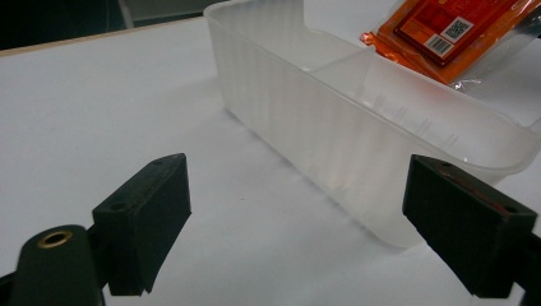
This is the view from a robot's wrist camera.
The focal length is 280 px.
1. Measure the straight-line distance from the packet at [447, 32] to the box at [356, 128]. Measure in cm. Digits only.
27.8
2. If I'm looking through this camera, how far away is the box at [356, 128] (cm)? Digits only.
15.2
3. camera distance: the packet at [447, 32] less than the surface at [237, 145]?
No.
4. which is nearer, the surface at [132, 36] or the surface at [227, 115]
surface at [227, 115]
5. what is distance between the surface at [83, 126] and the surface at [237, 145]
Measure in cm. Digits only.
14.8
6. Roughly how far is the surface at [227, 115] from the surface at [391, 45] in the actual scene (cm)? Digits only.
26.0
